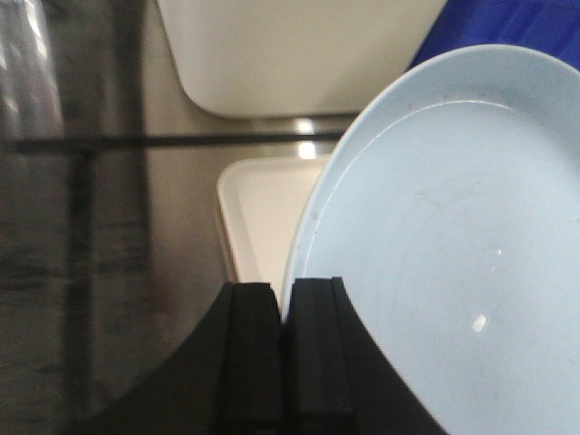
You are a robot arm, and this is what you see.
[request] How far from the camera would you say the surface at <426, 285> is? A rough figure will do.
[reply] 15 cm.
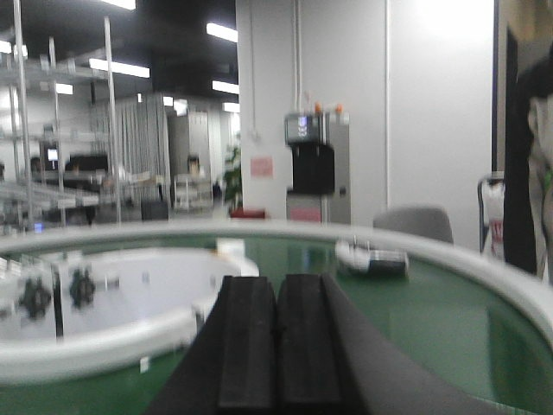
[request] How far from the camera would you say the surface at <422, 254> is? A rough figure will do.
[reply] 117 cm.
